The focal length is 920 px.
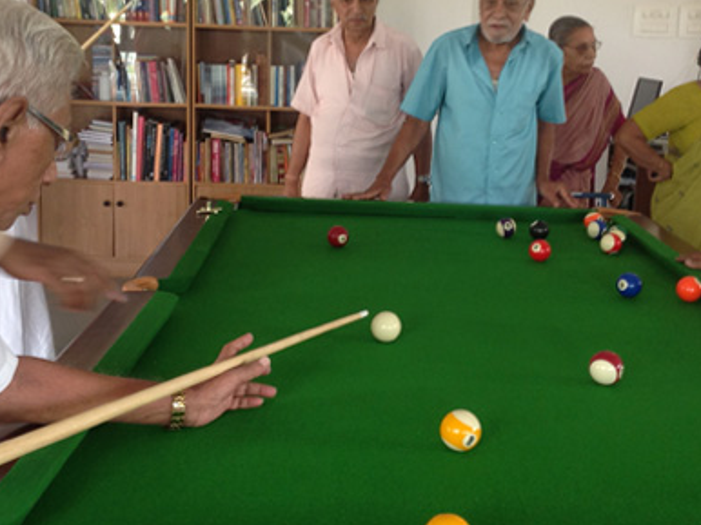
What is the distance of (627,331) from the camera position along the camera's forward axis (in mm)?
1908

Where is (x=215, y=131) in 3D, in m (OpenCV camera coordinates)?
(-0.84, -0.82, 5.73)

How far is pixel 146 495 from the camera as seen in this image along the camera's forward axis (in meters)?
1.17

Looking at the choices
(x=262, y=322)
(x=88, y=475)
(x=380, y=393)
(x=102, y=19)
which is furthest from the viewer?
(x=102, y=19)

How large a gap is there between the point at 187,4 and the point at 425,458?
471 cm

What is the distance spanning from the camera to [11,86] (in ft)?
3.94

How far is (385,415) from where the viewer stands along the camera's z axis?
1.45 m

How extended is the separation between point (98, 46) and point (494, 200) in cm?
319

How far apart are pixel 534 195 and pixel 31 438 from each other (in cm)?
283

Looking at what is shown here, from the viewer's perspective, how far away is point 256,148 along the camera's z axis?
18.8 ft

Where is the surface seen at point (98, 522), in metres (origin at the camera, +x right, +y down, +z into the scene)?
(-0.29, 0.30, 1.10)

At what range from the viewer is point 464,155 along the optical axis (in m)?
3.51

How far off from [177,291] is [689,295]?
1150mm

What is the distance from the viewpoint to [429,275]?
2.33m

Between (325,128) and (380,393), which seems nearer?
(380,393)

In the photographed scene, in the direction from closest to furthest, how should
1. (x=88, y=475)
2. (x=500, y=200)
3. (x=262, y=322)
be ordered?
(x=88, y=475)
(x=262, y=322)
(x=500, y=200)

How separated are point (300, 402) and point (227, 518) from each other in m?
0.40

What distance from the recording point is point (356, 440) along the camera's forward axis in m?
1.35

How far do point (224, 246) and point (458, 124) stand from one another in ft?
4.28

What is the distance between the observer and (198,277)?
2203 millimetres

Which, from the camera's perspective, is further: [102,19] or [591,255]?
[102,19]

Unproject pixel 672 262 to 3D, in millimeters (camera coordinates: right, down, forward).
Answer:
(813, -1, 2325)
